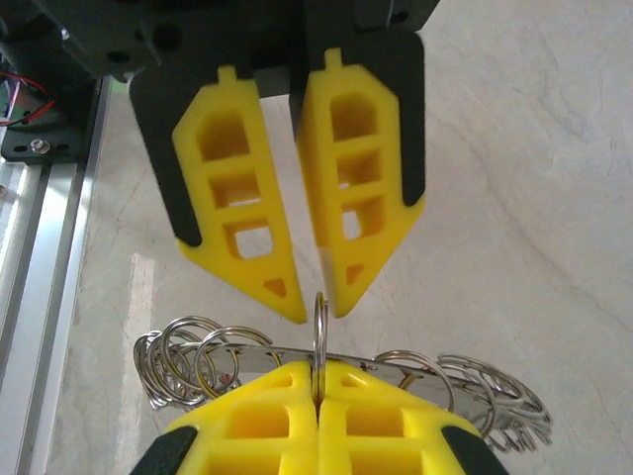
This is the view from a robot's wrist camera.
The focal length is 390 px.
I need the actual distance from the spot at pixel (335, 374) to the spot at pixel (506, 278), not the on-screen one. Answer in a sentence.
It's about 28.0cm.
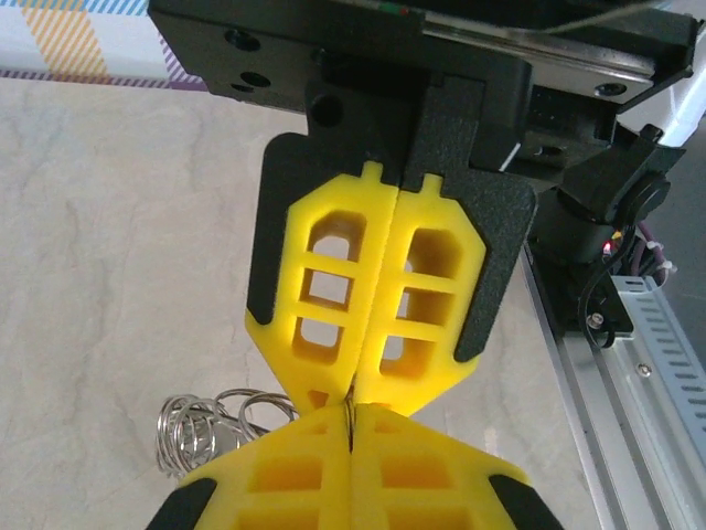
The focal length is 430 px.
I need the actual distance from the spot at pixel (79, 486) to the spot at pixel (103, 253), not the on-screen one. Answer in a sentence.
It's about 20.6cm.
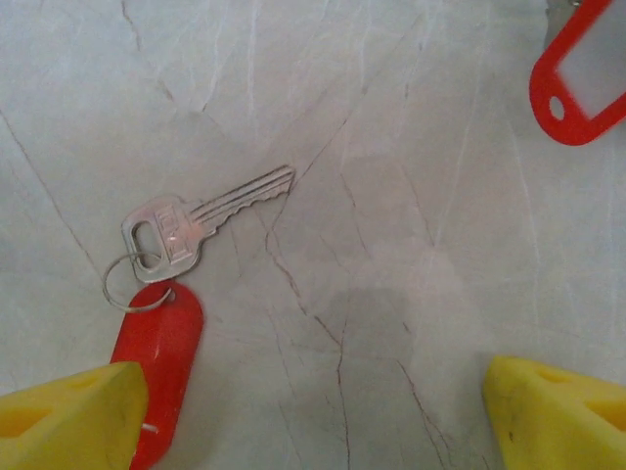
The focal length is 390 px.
I need the actual distance from the spot at pixel (20, 100) to the spot at pixel (495, 370), not the on-screen one. Answer in a sentence.
It's about 16.1cm.
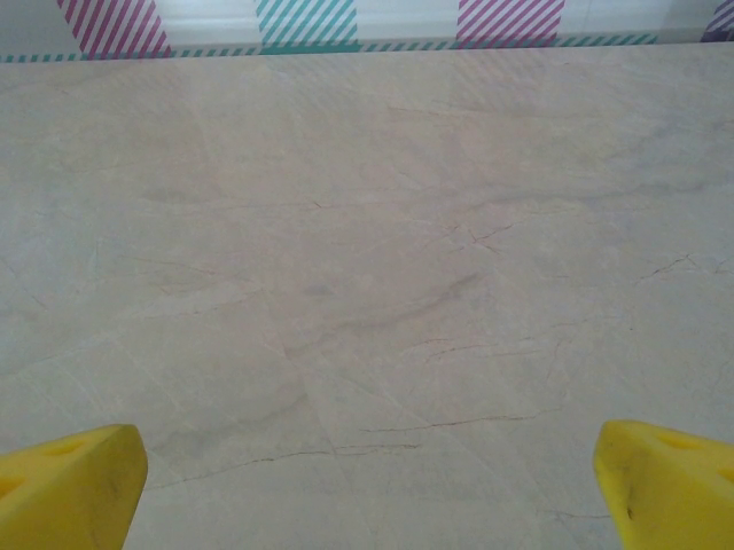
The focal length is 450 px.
I need the actual distance from the spot at pixel (203, 520) to the spot at pixel (553, 338), not the on-screen one. Answer in a sentence.
It's about 14.9cm.
